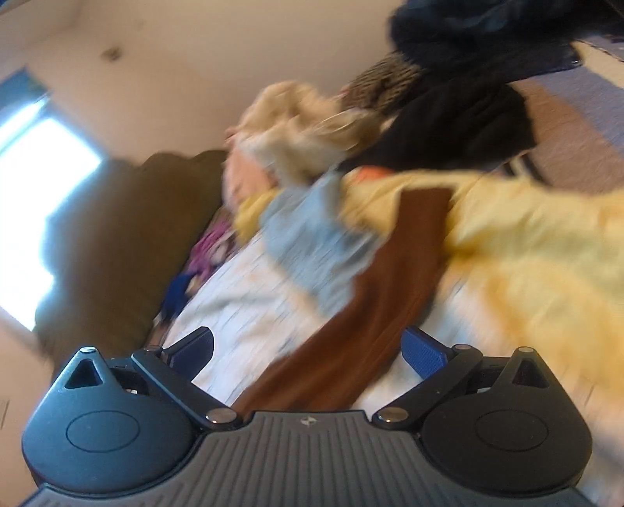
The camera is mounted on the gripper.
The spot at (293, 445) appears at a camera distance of 2 inches.
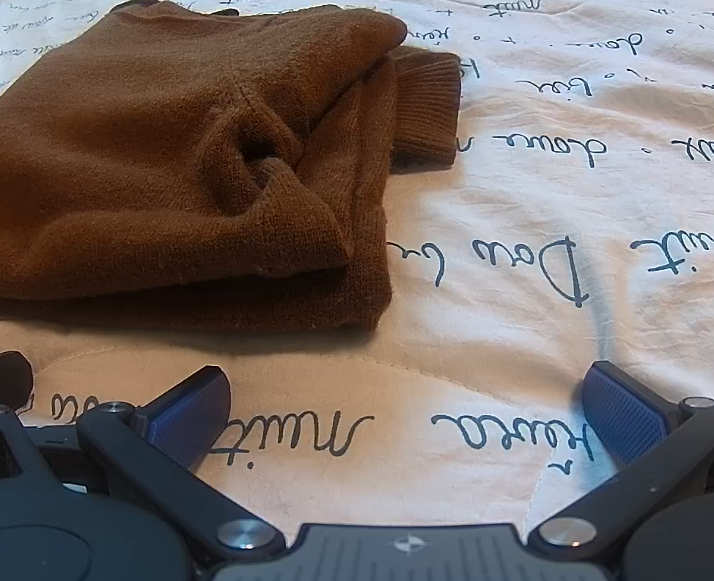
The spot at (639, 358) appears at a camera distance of 5 inches.
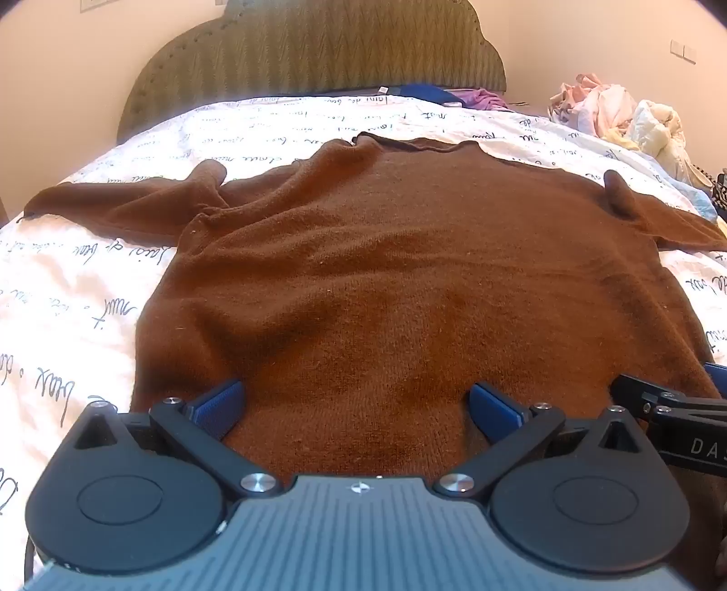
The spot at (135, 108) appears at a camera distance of 27 inches.
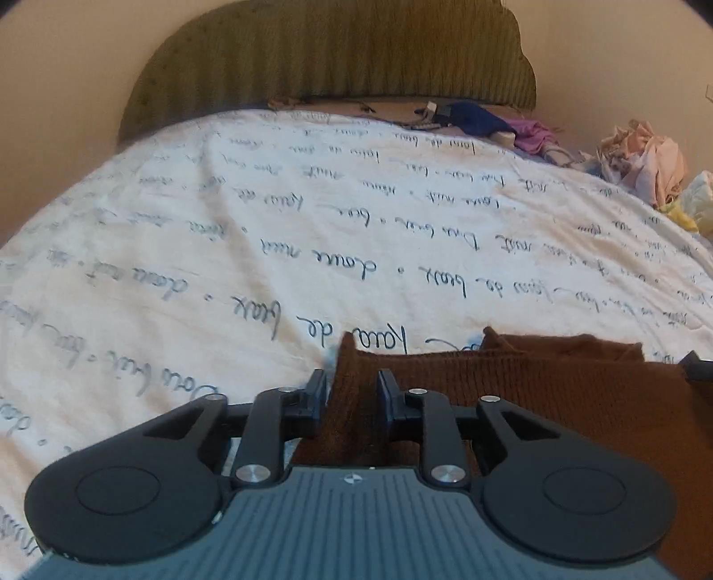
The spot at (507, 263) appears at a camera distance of 11 inches.
